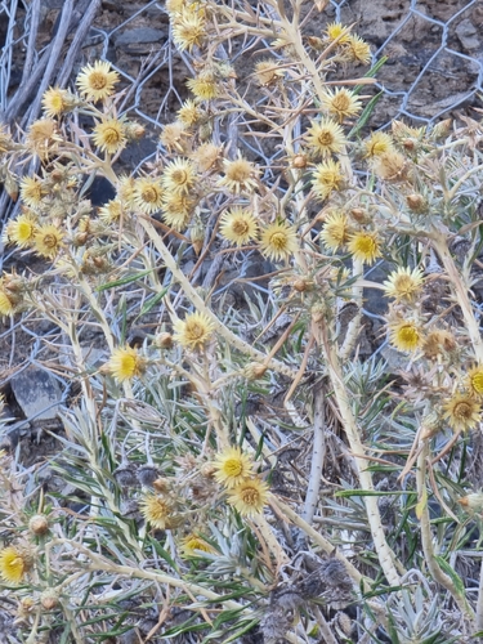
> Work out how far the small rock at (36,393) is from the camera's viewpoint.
191cm
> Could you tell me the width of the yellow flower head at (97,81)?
3cm
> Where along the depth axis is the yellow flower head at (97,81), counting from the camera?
126cm
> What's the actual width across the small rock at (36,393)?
5cm
